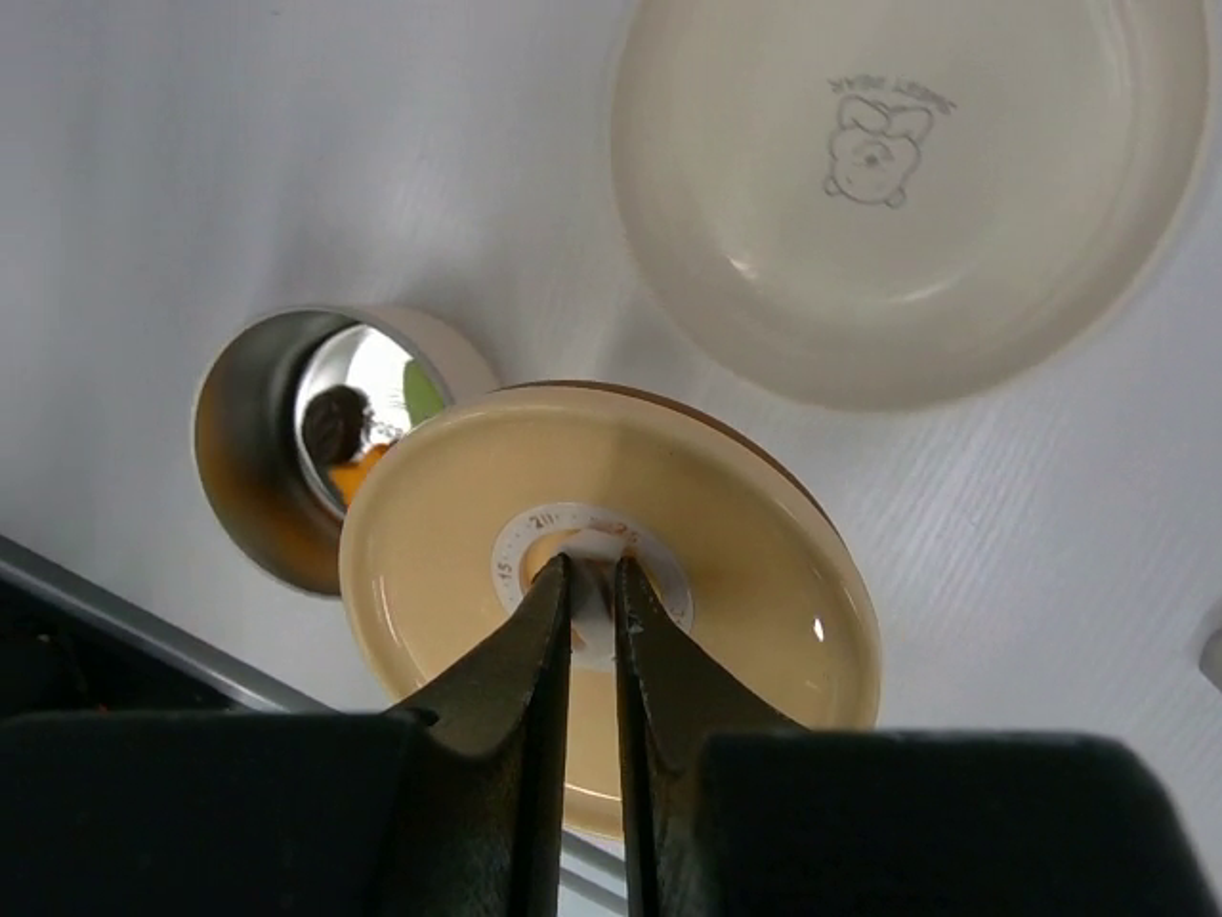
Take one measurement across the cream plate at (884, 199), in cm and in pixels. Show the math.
Real span ≈ 18.9 cm
Edges: (619, 204), (1180, 204)
Span in pixels = 1180 - 619 = 561 px
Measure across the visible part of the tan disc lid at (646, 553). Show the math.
Real span ≈ 10.3 cm
Edges: (343, 533), (854, 568)
Span in pixels = √((854 - 343)² + (568 - 533)²) = 512 px
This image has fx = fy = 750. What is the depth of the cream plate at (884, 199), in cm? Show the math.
Distance from the camera = focal length · real span / span in pixels = 750 · 18.9 / 561 = 25.3 cm
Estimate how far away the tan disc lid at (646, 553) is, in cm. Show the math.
Distance from the camera = focal length · real span / span in pixels = 750 · 10.3 / 512 = 15.1 cm
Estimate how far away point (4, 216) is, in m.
0.358
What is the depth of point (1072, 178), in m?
0.263
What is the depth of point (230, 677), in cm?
39.3
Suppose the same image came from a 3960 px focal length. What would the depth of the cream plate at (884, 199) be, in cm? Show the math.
Distance from the camera = focal length · real span / span in pixels = 3960 · 18.9 / 561 = 133.4 cm
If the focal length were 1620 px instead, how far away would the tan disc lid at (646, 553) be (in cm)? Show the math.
Distance from the camera = focal length · real span / span in pixels = 1620 · 10.3 / 512 = 32.6 cm
